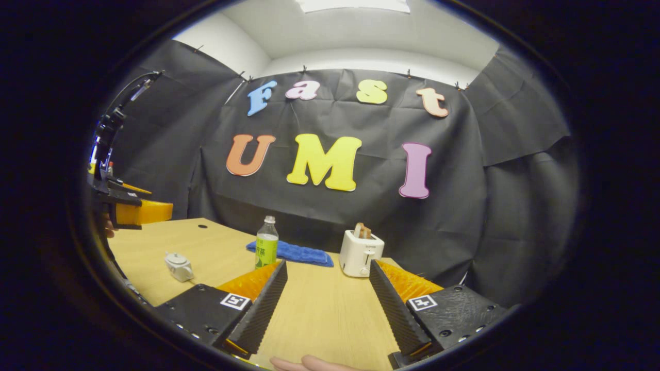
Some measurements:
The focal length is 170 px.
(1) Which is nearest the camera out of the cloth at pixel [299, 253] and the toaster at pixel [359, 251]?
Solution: The toaster
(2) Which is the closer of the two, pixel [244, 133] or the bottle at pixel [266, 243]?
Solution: The bottle at pixel [266, 243]
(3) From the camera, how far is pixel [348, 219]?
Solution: Around 0.750 m
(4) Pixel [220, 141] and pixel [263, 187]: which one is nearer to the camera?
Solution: Pixel [263, 187]
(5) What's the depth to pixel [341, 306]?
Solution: Around 0.318 m
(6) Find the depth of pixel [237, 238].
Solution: Around 0.668 m
